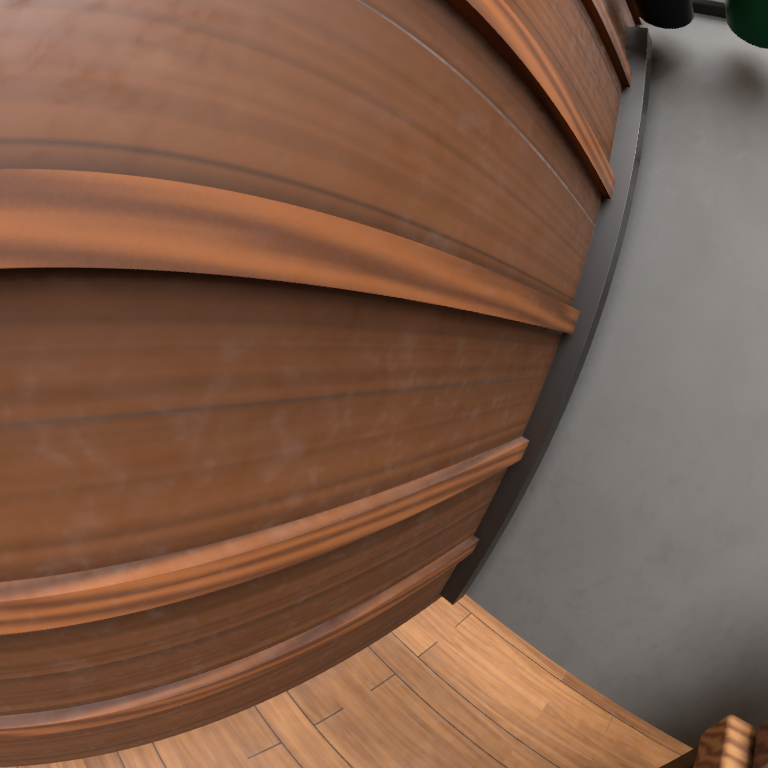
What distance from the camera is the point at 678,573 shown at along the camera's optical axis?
2.143 feet

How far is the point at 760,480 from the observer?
51.5cm

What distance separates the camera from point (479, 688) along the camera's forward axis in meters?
1.064

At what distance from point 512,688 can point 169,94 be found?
1840 millimetres

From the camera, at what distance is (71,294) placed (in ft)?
0.595

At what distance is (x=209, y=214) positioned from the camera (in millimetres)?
209

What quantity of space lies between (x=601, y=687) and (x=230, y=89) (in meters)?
1.584

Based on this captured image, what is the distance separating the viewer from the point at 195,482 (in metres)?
0.317

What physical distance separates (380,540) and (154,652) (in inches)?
17.29

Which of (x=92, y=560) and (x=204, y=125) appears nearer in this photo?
(x=204, y=125)

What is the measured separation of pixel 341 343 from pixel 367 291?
6.6 cm

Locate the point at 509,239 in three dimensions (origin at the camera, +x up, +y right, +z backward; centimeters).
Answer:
(21.9, 19.0, -50.1)

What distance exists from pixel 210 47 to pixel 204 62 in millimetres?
14

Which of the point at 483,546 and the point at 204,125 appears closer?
the point at 204,125

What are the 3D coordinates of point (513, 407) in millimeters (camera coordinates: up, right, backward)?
(-53, 291, -785)

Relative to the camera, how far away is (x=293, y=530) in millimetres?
424

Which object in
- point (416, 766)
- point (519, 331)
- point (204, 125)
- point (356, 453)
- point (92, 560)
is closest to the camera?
point (204, 125)

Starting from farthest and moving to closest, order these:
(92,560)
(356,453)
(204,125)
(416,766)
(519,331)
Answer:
(416,766), (519,331), (356,453), (92,560), (204,125)

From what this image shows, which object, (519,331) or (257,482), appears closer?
(257,482)

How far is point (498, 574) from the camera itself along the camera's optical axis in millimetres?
1067

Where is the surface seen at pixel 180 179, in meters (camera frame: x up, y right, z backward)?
(0.145, -0.144, -0.202)

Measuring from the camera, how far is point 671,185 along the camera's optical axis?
62.6cm
